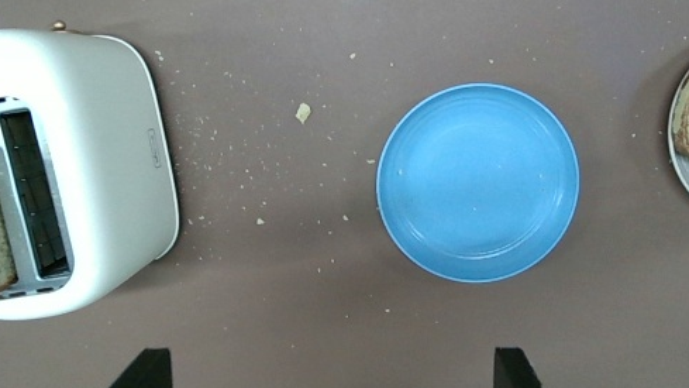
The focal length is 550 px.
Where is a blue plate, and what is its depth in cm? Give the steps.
Pixel: (479, 164)
Opposite edges: (376, 182), (578, 182)
Apparent size = 578 - 376 = 202 px
True size ≈ 19.8 cm
Distance = focal length * true size / apparent size = 550 * 19.8 / 202 = 53.9 cm
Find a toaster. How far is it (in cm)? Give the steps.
Pixel: (59, 105)
Opposite edges: (14, 30), (74, 310)
Apparent size = sqrt((74 - 14)^2 + (310 - 30)^2) = 286 px
True size ≈ 21.4 cm
Distance = focal length * true size / apparent size = 550 * 21.4 / 286 = 41.2 cm
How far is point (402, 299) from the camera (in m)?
0.576
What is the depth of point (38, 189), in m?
0.421
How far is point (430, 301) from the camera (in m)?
0.575
